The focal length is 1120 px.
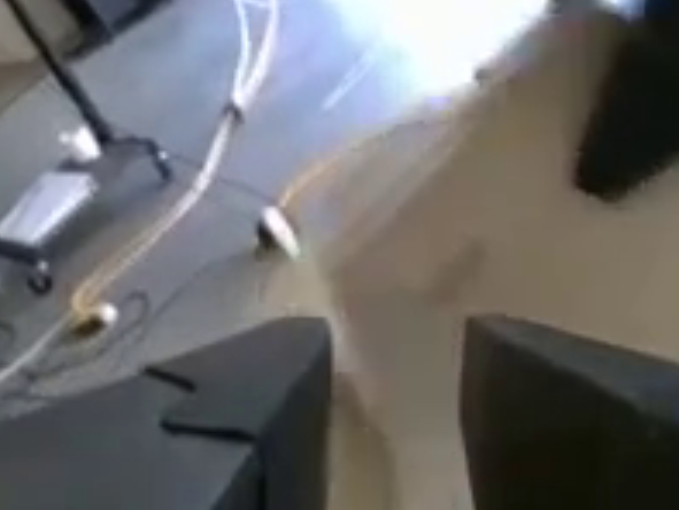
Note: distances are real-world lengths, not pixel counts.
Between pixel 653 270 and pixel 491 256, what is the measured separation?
0.106 ft

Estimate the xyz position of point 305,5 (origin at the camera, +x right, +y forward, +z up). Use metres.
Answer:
(-0.118, 3.694, 0.841)

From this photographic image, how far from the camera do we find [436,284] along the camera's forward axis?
0.228 metres

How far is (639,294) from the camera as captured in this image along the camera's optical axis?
227mm

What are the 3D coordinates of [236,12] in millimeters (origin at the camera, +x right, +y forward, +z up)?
(-377, 3984, 884)

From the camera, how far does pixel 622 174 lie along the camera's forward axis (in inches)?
8.67

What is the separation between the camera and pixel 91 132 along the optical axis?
10.817 feet

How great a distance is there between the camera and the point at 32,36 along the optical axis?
10.538 feet

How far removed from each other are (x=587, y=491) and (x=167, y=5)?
4.618 meters

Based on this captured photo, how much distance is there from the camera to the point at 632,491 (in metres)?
0.071

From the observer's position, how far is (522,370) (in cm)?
9.4

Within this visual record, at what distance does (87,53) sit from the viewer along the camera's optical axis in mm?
4430

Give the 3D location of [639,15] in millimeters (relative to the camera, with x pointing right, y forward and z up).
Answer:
(55, 204, 44)

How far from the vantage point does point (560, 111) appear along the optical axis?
8.65 inches

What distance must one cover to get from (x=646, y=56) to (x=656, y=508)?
152 mm
